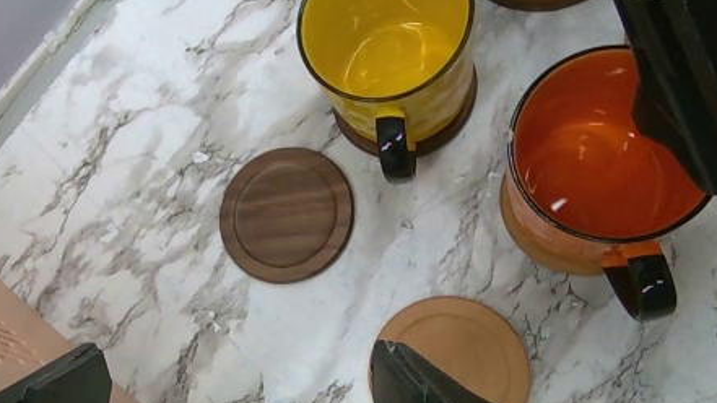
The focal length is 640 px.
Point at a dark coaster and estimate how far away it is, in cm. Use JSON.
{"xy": [286, 210], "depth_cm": 41.1}
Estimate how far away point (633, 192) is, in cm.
34.0
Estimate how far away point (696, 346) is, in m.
0.33
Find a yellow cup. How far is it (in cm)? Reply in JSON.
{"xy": [384, 28], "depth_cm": 39.1}
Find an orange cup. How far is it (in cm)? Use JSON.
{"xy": [594, 190], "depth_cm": 34.8}
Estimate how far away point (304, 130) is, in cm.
42.2
